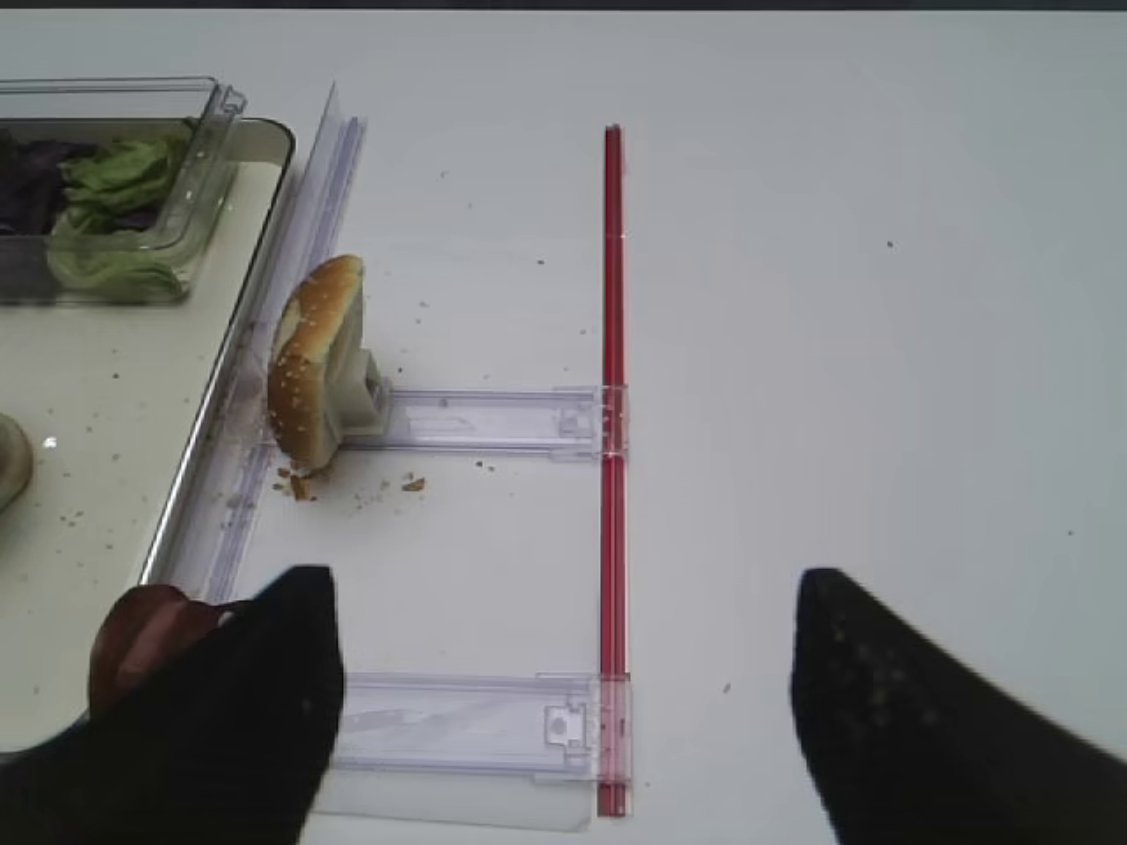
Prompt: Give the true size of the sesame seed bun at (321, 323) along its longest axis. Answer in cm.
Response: 8.6

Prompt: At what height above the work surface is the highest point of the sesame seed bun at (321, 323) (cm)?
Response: 8.5

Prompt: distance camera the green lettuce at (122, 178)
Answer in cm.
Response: 47.7

